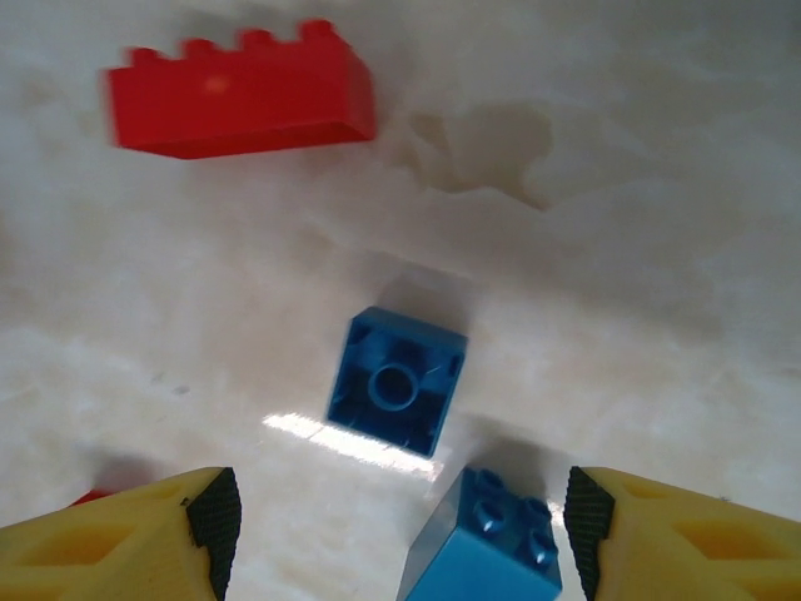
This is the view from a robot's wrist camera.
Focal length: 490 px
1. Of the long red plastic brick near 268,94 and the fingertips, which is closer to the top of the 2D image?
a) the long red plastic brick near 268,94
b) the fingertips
a)
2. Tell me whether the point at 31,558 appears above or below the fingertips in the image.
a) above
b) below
b)
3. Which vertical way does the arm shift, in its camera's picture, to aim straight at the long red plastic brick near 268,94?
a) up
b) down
a)
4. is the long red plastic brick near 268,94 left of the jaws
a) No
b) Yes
b)
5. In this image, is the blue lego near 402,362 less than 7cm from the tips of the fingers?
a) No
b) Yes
b)
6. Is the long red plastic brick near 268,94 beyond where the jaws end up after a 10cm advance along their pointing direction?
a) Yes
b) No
b)
